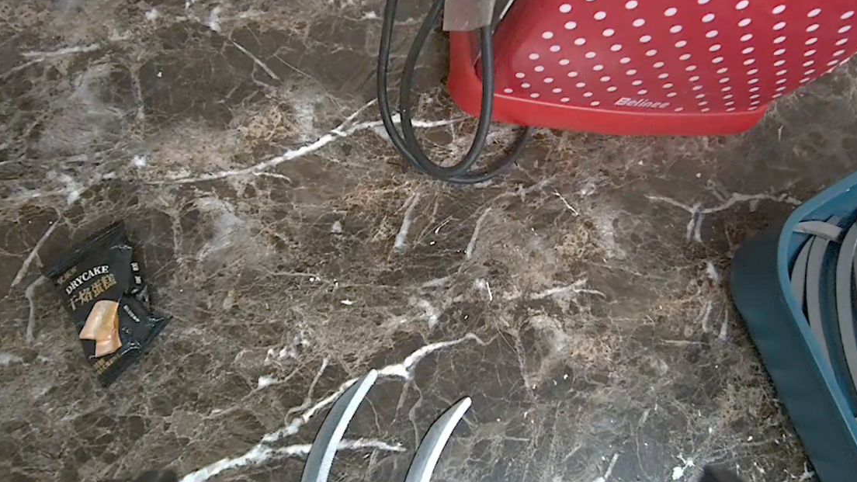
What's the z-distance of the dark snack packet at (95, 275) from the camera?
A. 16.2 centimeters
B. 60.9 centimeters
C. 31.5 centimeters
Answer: C. 31.5 centimeters
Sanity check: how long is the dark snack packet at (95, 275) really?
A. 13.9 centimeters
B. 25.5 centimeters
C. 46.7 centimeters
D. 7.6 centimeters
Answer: D. 7.6 centimeters
